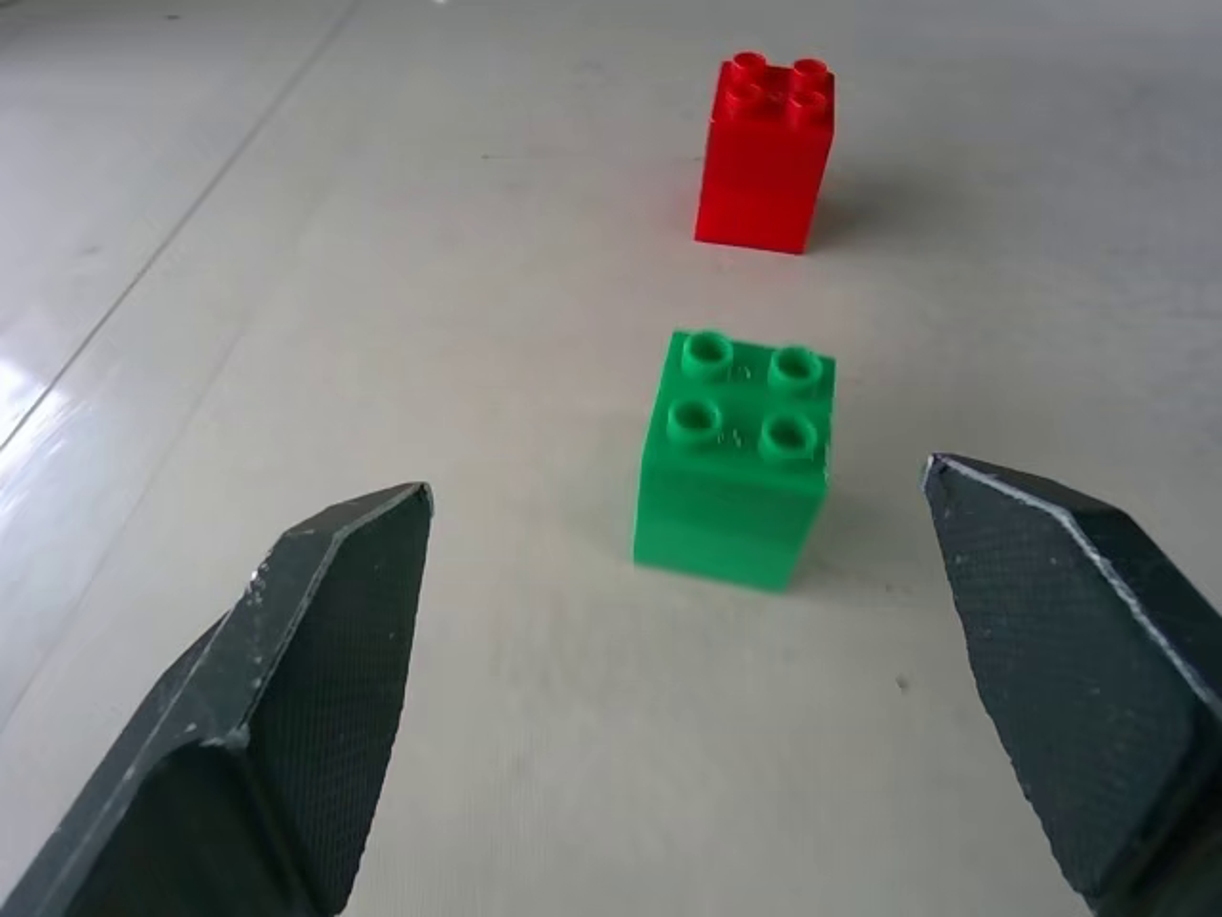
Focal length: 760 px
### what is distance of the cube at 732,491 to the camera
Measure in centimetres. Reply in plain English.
The camera sees the cube at 732,491 at a depth of 12.6 cm.

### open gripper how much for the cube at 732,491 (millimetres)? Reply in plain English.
A gripper closing on the cube at 732,491 needs an opening of about 30 mm.

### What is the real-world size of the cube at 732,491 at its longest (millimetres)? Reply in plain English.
Along its longest axis, the cube at 732,491 measures 44 mm.

